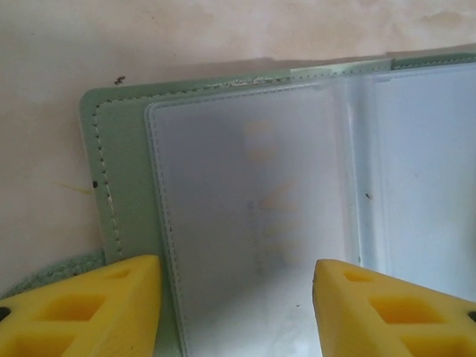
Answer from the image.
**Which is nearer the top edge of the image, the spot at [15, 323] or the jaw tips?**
the jaw tips

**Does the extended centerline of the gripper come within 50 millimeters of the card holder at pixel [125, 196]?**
yep

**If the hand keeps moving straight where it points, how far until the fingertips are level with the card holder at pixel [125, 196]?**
0.2 inches

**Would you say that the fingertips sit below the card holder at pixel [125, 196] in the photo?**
yep

